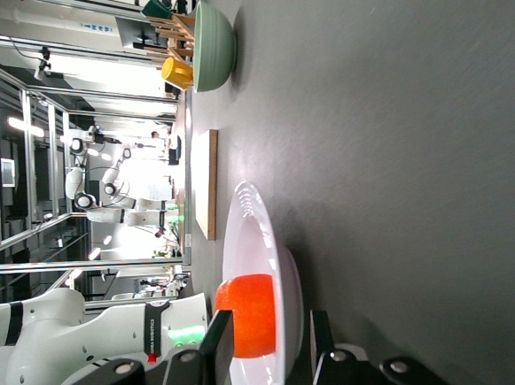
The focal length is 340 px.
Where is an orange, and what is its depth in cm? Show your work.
Position in the image: (246, 296)
Edges: (242, 276), (249, 357)
Apparent size = √((249 − 242)² + (357 − 276)²) = 81 px
Real size ≈ 6.2 cm
Distance = focal length × real size / apparent size = 340 × 6.2 / 81 = 26.0 cm
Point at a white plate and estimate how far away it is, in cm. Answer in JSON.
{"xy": [253, 251], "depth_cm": 34.6}
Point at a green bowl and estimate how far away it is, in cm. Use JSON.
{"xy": [215, 40], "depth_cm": 49.4}
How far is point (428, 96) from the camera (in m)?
0.140
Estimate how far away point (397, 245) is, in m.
0.158
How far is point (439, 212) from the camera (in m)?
0.134
